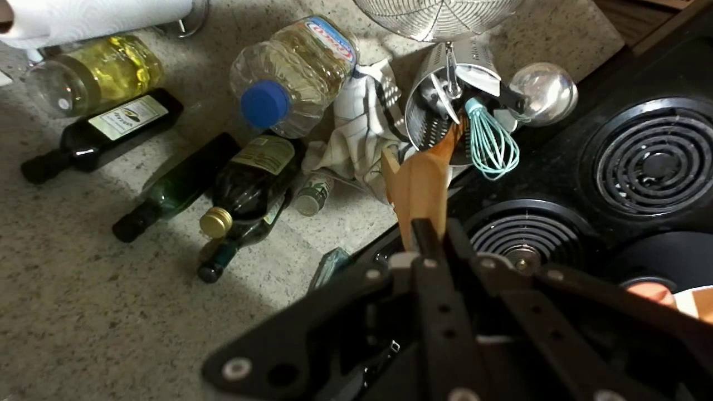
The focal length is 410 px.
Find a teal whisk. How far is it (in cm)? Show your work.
Position in the image: (493, 146)
Edge pixels: (470, 149), (502, 126)
Apparent size = sqrt((502 - 470)^2 + (149 - 126)^2) = 39 px
Actual size ≈ 4.3 cm
Depth = focal length * actual size / apparent size = 410 * 4.3 / 39 = 45.2 cm
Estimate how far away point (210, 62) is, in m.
0.667
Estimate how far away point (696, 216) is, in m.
0.586
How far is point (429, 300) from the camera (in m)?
0.101
